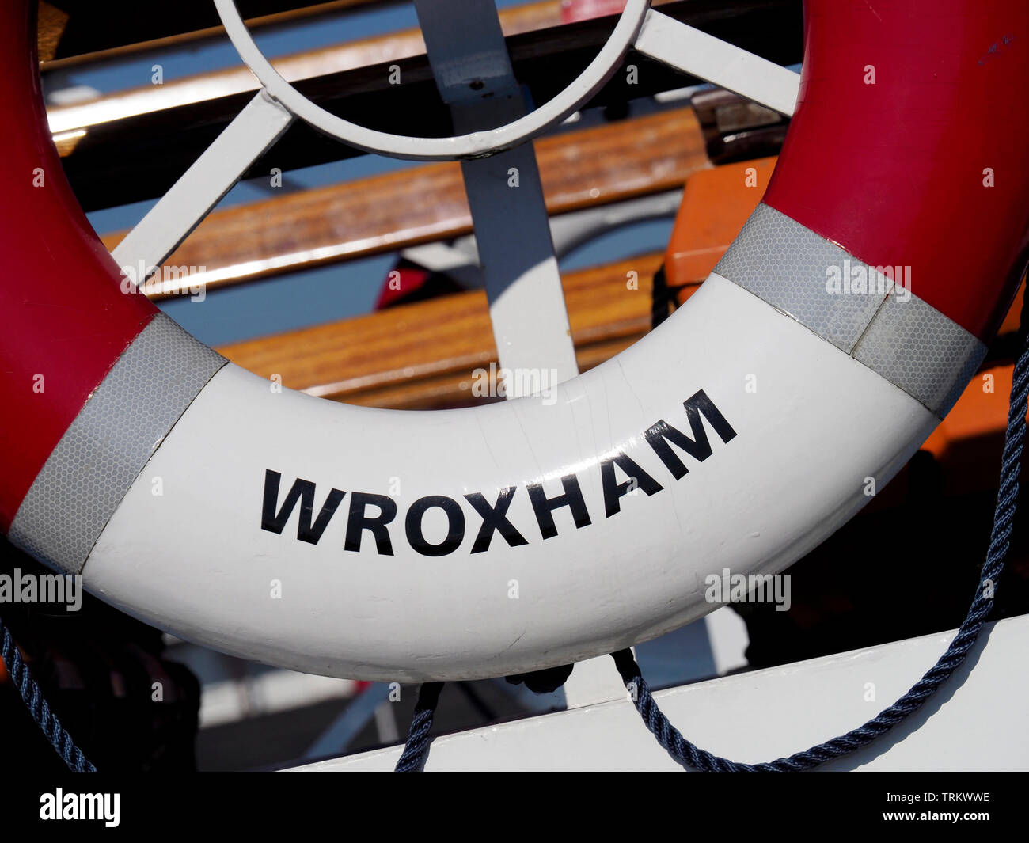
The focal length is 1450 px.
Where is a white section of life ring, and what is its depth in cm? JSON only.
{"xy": [484, 454], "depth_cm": 83.3}
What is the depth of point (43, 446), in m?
0.830
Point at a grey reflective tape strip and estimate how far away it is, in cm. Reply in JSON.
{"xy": [854, 314], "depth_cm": 82.0}
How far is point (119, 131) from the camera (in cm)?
108.7
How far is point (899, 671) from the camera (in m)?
0.859
